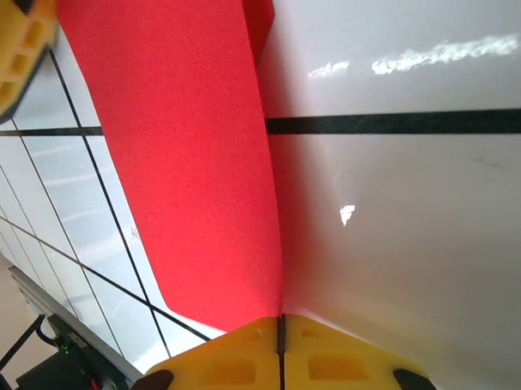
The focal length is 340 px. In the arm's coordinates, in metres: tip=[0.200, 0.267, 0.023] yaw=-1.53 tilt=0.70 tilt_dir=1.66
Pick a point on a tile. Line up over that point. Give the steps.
Tile: pixel (65, 171)
Going straight down, the gripper lands at: (309, 306)
Error right in the image ~ -0.163 m
Error up in the image ~ 0.007 m
Image right, in the arm's axes = (cos(yaw), sin(yaw)) = (cos(-1.53), sin(-1.53)) = (0.041, -0.999)
Image up, in the arm's axes = (-sin(yaw), cos(yaw)) = (0.999, 0.041)
Move = error right * image right + error up * image up = -0.163 * (0.041, -0.999) + 0.007 * (0.999, 0.041) = (0.000, 0.163) m
Goal = tip + move = (0.200, 0.267) + (0.000, 0.163) = (0.200, 0.430) m
Length of the move = sqrt(0.000**2 + 0.163**2) = 0.163 m
Already lined up (within 0.02 m)? 0.163 >= 0.02, so no
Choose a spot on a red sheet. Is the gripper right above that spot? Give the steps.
Red sheet: pixel (166, 66)
Going straight down, the gripper lands at: (309, 306)
Error right in the image ~ -0.044 m
Error up in the image ~ 0.066 m
Image right, in the arm's axes = (cos(yaw), sin(yaw)) = (cos(-1.53), sin(-1.53)) = (0.041, -0.999)
Image up, in the arm's axes = (-sin(yaw), cos(yaw)) = (0.999, 0.041)
Move = error right * image right + error up * image up = -0.044 * (0.041, -0.999) + 0.066 * (0.999, 0.041) = (0.064, 0.047) m
Goal = tip + move = (0.200, 0.267) + (0.064, 0.047) = (0.264, 0.314) m
Length of the move = sqrt(0.064**2 + 0.047**2) = 0.079 m
Lined up (within 0.02 m)? 0.079 >= 0.02, so no
